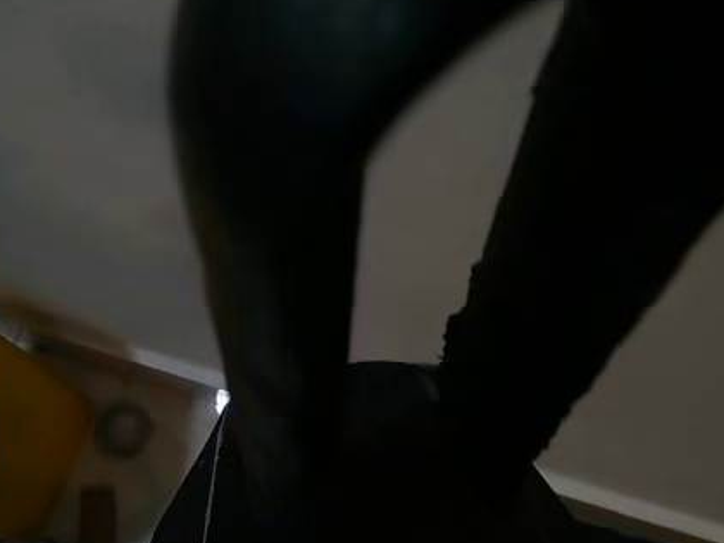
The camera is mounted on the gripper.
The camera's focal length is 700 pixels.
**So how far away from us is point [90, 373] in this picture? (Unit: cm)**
80.4

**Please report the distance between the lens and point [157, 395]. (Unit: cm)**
79.0

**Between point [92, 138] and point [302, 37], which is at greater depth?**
point [92, 138]

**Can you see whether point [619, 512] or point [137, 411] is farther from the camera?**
point [137, 411]

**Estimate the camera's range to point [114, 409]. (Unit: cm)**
79.0

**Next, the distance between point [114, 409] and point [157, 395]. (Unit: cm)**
5.5

